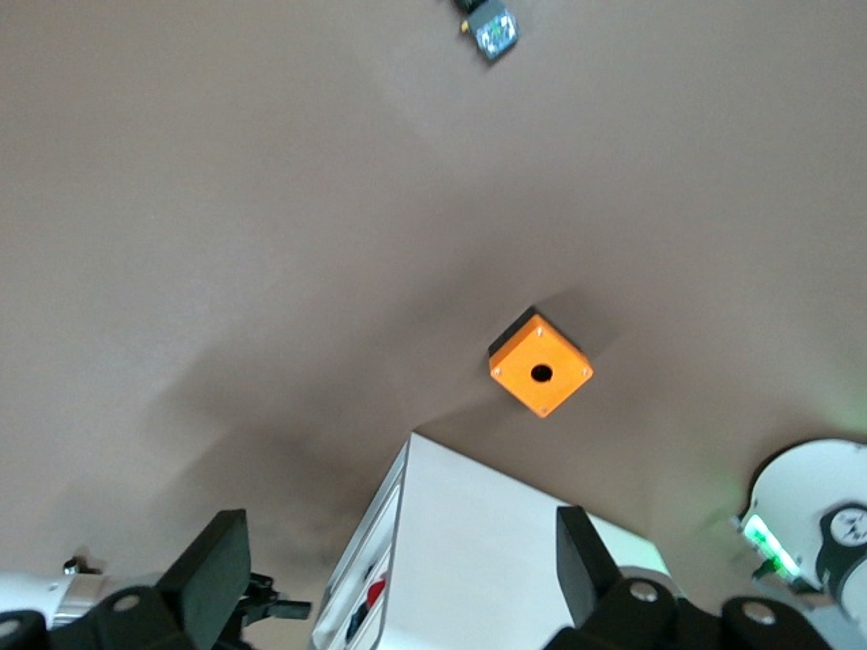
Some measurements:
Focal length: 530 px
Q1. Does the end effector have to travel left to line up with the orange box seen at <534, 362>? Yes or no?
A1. No

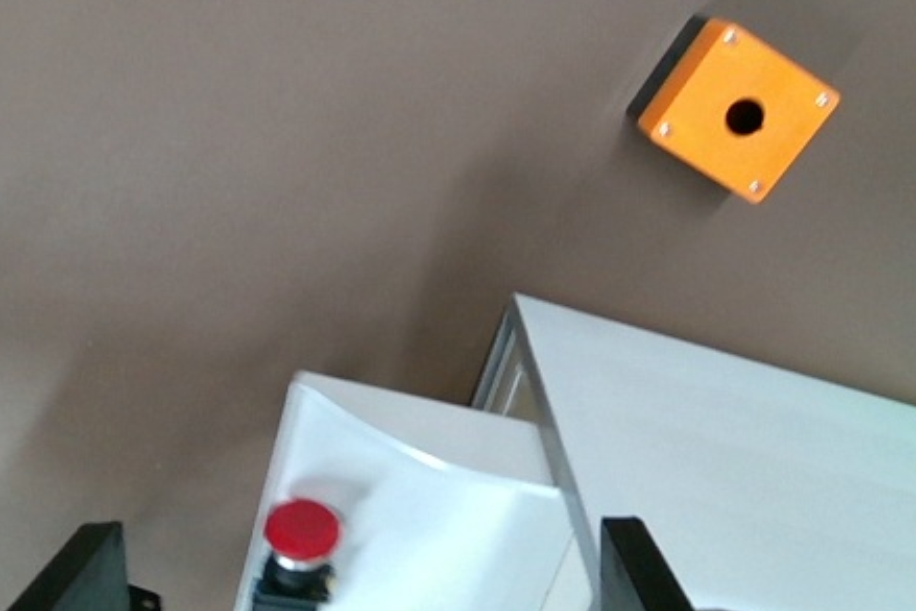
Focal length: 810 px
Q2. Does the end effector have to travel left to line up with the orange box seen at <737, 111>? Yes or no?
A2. No

